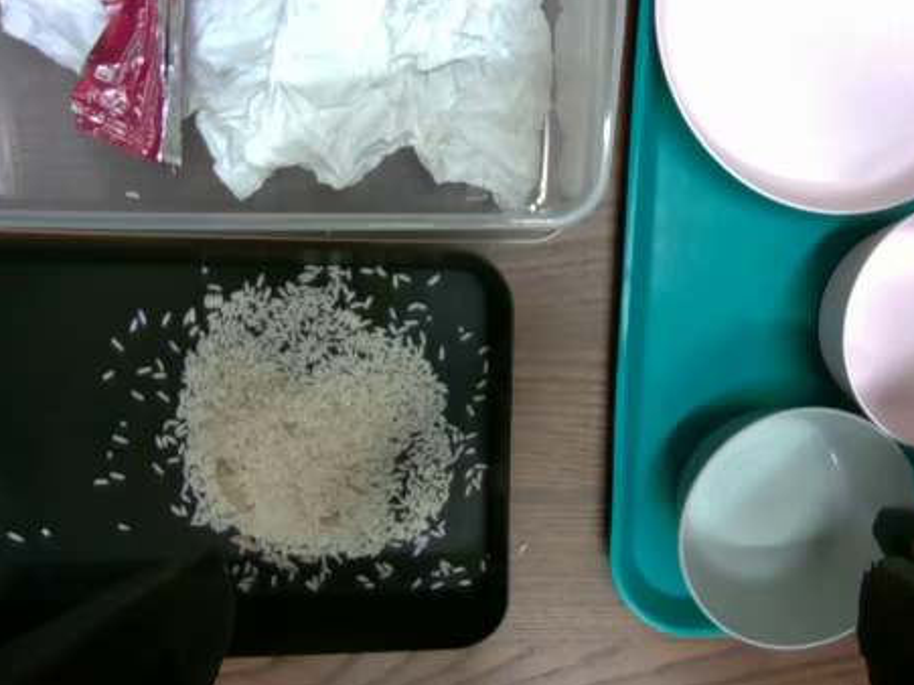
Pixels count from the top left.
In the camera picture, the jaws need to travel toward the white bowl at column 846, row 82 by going up.
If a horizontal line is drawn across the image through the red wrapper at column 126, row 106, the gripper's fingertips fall below it.
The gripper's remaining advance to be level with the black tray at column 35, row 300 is 0.211m.
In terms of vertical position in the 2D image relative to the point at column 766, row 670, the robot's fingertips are further up.
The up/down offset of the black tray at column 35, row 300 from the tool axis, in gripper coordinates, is 0.040m down.
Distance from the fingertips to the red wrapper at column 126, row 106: 0.257m.
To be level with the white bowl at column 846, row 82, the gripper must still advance 0.282m.
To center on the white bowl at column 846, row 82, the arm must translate right.
